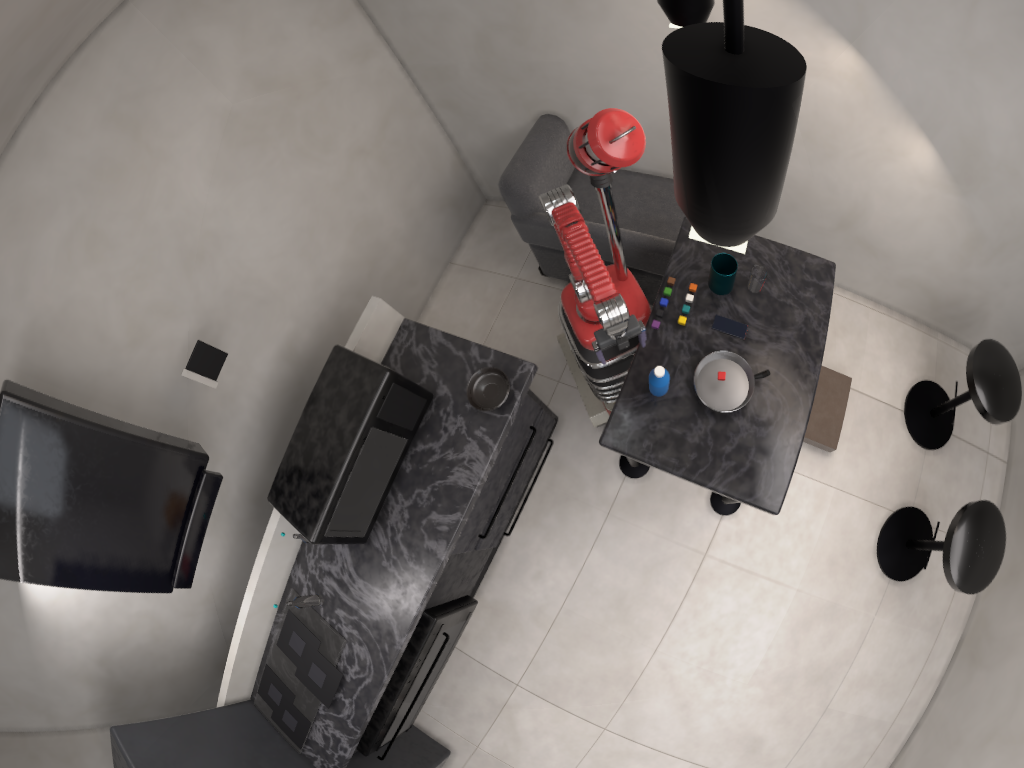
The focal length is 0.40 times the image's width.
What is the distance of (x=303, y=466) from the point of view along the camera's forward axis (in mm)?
1436

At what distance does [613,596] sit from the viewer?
2032 mm

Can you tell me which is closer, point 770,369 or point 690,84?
point 690,84

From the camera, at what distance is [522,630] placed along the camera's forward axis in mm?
2127

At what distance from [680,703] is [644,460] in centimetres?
163.1

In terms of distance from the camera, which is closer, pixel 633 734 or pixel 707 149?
pixel 707 149

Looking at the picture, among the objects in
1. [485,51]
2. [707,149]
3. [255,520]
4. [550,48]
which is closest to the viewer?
[707,149]

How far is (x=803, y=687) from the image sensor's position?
145.9cm

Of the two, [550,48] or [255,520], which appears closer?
[550,48]

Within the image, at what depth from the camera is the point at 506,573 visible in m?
2.269

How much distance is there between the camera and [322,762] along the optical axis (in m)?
1.335

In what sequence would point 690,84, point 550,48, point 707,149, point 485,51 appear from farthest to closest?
1. point 485,51
2. point 550,48
3. point 707,149
4. point 690,84

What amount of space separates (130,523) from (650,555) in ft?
8.110

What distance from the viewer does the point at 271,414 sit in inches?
84.98

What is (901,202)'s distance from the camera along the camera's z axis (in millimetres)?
1222

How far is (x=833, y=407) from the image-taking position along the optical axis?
5.954ft

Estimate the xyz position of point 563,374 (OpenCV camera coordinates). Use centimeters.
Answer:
(31.7, -5.8, 253.2)

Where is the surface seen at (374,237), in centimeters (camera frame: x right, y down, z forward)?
(-86.7, -92.3, 240.1)

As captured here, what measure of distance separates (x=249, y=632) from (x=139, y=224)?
6.518ft

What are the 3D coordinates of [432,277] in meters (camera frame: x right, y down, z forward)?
(-0.601, -0.806, 3.023)

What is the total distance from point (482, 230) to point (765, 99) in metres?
3.112

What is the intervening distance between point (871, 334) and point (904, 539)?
1.266 m

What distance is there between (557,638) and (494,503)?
3.216 feet
